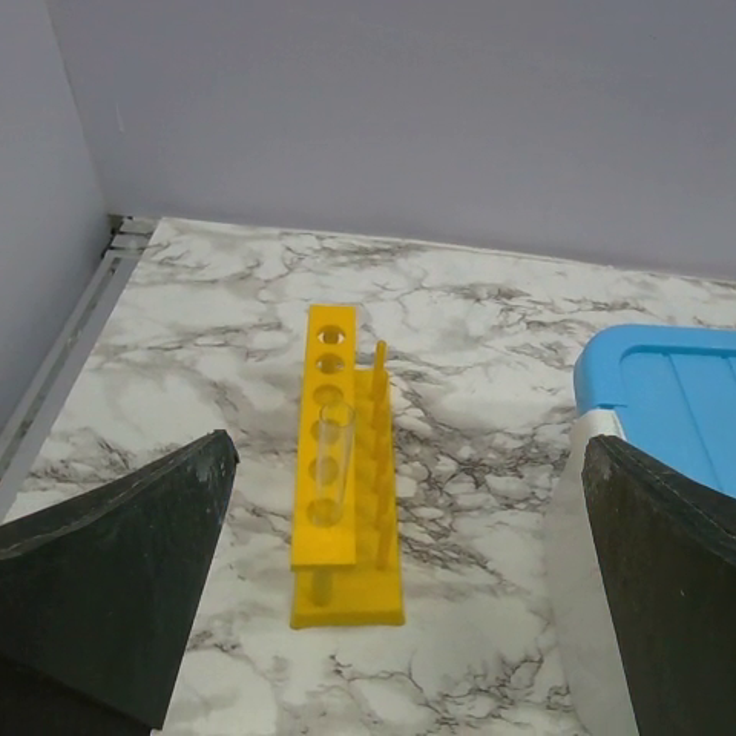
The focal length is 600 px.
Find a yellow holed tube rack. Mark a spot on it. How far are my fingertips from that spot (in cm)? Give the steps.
Where the fingertips would meet: at (410, 451), depth ≈ 14.9 cm
Yellow holed tube rack: at (345, 566), depth ≈ 35.8 cm
Ahead = object depth - fingertip depth = 35.8 - 14.9 = 20.9 cm
Right of the fingertips ≈ -4.8 cm
Down from the fingertips ≈ 9.6 cm
Straight-line distance = sqrt(ahead^2 + right^2 + down^2) = sqrt(20.9^2 + (-4.8)^2 + 9.6^2) = 23.5 cm
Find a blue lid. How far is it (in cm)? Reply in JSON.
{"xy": [730, 407], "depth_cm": 36.4}
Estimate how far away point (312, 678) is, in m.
0.392
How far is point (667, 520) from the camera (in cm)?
9.5
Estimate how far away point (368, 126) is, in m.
0.644
